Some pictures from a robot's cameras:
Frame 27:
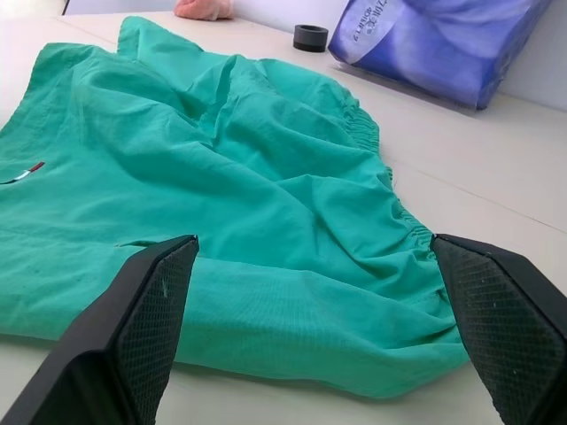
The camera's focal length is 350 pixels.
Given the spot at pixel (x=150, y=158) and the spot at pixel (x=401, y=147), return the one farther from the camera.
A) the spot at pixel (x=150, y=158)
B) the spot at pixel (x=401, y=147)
B)
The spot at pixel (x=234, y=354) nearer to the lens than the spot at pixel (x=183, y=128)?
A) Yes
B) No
A)
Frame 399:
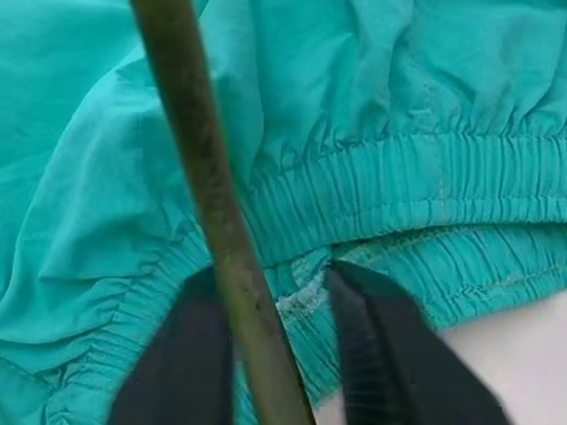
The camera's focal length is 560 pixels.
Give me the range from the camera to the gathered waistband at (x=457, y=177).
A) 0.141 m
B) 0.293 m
A)
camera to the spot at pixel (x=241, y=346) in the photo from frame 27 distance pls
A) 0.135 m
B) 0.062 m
A)
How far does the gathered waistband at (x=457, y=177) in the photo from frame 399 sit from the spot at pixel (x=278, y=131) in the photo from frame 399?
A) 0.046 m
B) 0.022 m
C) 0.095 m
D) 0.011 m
A)
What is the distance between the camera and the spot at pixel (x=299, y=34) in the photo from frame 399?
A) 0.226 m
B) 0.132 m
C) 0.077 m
B)
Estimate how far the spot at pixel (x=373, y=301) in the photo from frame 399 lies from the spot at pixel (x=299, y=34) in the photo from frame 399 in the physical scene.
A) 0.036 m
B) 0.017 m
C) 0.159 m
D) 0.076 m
D)
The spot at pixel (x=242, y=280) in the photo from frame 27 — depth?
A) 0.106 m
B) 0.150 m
B)
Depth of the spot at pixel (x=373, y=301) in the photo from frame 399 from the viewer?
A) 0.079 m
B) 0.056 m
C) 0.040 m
A)
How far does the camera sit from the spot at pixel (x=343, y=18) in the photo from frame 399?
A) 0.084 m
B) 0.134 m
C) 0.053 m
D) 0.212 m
B)
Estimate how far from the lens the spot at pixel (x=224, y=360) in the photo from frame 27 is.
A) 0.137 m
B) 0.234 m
A)
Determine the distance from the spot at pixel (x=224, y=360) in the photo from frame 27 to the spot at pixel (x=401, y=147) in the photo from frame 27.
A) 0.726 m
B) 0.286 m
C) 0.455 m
B)
